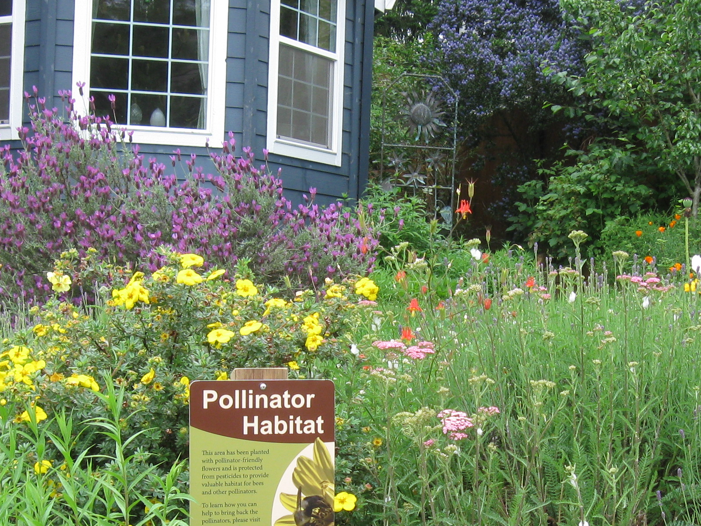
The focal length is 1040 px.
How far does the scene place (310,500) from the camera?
8.99 ft

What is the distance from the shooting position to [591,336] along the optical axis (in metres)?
3.53

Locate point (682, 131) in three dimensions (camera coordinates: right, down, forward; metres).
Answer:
(3.32, -1.30, 10.47)

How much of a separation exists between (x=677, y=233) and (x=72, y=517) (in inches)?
313

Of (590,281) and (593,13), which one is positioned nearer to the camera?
(590,281)

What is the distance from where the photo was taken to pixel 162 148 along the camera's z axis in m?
8.84

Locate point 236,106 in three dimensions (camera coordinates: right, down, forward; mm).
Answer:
(-960, -1316, 9041)

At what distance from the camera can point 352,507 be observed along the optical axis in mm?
2692

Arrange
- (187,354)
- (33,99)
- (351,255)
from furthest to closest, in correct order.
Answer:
(33,99) → (351,255) → (187,354)

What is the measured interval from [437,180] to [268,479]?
11151 millimetres

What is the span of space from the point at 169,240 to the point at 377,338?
9.24 ft

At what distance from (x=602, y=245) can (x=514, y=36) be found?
12.0 feet

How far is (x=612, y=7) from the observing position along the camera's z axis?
37.0ft

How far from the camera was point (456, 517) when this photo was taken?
9.61ft

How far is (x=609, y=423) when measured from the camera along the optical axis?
3283 millimetres

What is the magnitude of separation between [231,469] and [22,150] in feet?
21.0

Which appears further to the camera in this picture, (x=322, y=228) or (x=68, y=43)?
(x=68, y=43)

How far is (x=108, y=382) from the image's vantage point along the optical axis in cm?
280

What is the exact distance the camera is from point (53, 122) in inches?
288

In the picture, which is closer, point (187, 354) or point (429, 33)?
point (187, 354)

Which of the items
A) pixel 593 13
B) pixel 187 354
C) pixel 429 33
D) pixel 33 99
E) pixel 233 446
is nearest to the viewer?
pixel 233 446

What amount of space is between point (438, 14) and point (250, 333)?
11841 millimetres

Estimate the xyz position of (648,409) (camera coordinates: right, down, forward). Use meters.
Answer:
(0.96, 0.47, 3.29)
